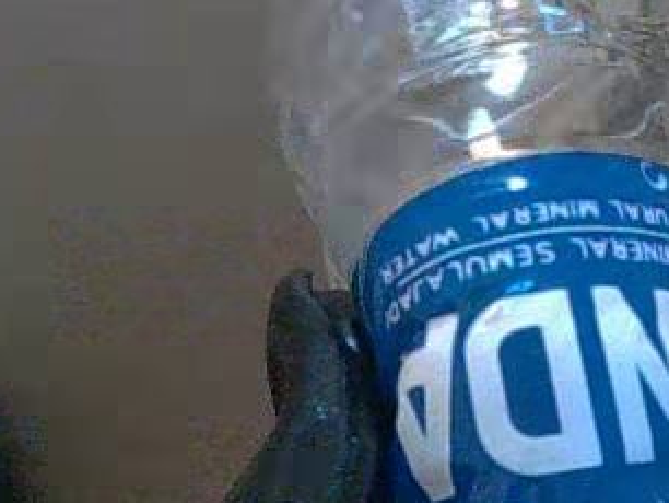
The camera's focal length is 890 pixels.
distance from camera to the spot at 615,86 (cm) = 9
sensor-to-spot at 372,429 distance (cm) = 8
Distance (the spot at 372,429, the spot at 615,86) (cm) = 4
the spot at 412,355 distance from viewpoint (cm) = 8
